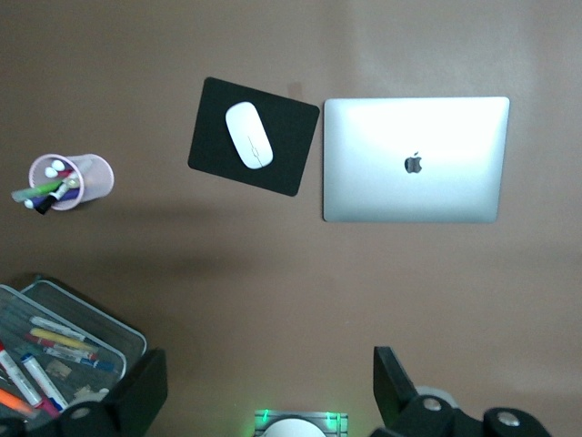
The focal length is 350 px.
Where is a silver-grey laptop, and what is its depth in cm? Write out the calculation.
Position in the image: (406, 159)
Opposite edges: (324, 159), (502, 159)
Size in the image = 502 − 324 = 178 px
Real size ≈ 30.0 cm
Distance from the camera = focal length × real size / size in the image = 350 × 30.0 / 178 = 59.0 cm
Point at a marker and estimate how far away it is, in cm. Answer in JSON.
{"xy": [37, 372], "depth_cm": 57.5}
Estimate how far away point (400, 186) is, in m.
0.612
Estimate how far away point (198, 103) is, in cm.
61.4
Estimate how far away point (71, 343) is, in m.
0.682
